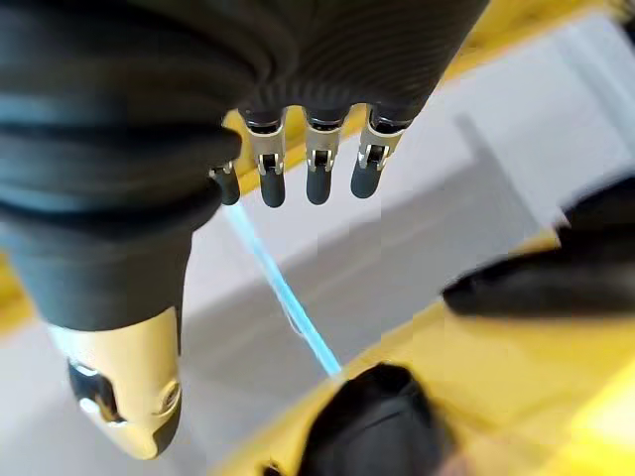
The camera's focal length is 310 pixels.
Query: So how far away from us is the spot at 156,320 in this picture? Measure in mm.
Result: The z-distance from the camera to the spot at 156,320 is 78mm.
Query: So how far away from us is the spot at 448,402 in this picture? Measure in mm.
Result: The z-distance from the camera to the spot at 448,402 is 282mm.
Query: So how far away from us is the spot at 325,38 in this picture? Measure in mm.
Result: The z-distance from the camera to the spot at 325,38 is 65mm.
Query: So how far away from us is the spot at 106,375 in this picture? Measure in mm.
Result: The z-distance from the camera to the spot at 106,375 is 81mm.
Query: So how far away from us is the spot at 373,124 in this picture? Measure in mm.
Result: The z-distance from the camera to the spot at 373,124 is 130mm.
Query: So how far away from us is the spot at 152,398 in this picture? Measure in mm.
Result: The z-distance from the camera to the spot at 152,398 is 98mm.
